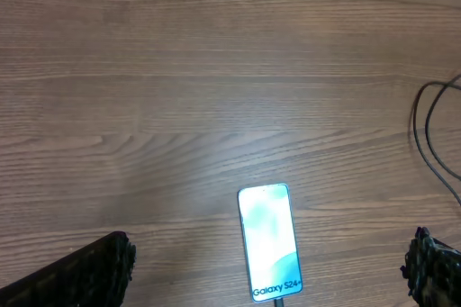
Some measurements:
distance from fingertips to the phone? approximately 34 centimeters
